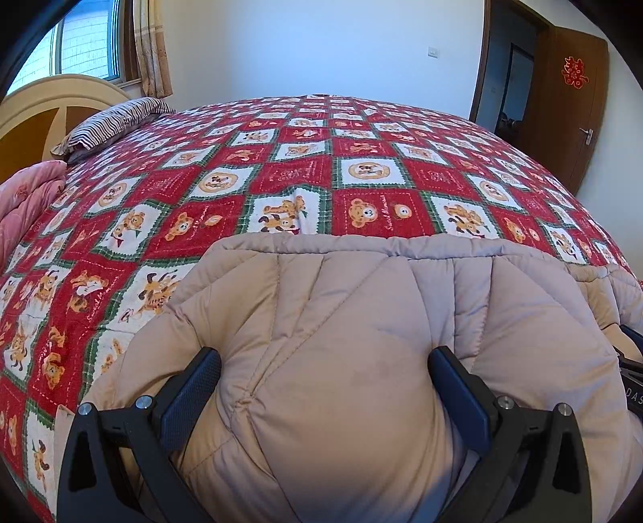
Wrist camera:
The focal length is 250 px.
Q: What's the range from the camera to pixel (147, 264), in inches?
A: About 7.3 in.
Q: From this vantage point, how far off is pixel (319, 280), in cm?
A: About 11.3 cm.
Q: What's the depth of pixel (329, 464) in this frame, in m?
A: About 0.062 m.
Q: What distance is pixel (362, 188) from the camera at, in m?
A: About 0.254 m.
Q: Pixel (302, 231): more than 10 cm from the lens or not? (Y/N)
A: Y.
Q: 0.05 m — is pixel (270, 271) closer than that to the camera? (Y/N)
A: N.
